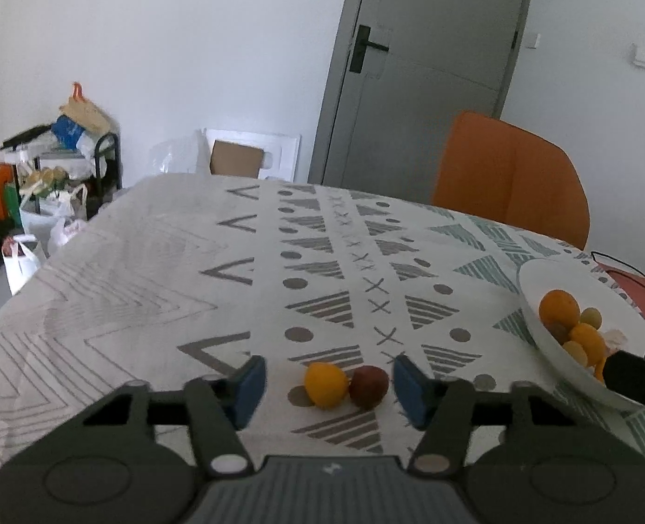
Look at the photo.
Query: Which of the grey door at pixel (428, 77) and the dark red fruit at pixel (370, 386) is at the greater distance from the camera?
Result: The grey door
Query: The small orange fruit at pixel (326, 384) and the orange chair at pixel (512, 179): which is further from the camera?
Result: The orange chair
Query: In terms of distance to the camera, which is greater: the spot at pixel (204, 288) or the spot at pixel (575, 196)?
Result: The spot at pixel (575, 196)
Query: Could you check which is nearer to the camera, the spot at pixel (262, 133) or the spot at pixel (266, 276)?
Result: The spot at pixel (266, 276)
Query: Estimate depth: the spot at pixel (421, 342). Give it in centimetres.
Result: 23.8 cm
